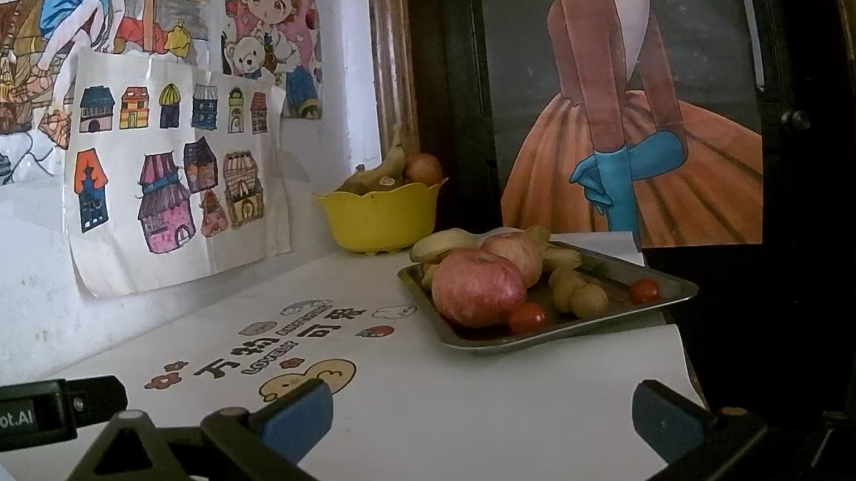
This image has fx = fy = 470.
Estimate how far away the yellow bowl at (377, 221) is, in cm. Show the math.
Physical size ~ 16.5 cm
Opposite edges: (329, 225), (436, 213)
Size in pixels = sqrt((436 - 329)**2 + (225 - 213)**2) = 108 px
Depth = focal length * physical size / size in pixels = 470 * 16.5 / 108 = 71.8 cm
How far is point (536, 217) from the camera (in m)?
1.02
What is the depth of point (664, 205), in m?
0.94
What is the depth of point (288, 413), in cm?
9.8
